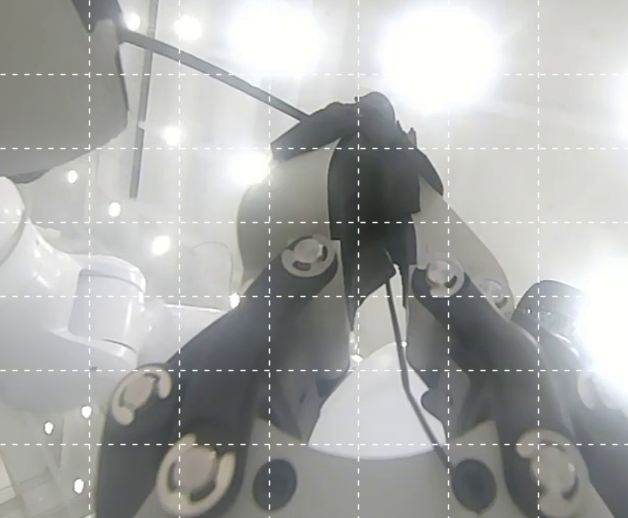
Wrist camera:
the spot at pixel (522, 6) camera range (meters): 4.18
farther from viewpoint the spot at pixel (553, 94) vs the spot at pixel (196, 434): spot at pixel (553, 94)
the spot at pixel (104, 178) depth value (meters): 7.12
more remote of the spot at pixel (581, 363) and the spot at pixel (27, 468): spot at pixel (27, 468)
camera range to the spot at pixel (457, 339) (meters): 0.09
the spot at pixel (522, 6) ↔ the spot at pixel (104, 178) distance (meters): 6.13
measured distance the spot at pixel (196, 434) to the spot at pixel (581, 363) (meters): 0.06
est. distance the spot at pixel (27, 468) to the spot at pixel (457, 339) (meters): 7.69
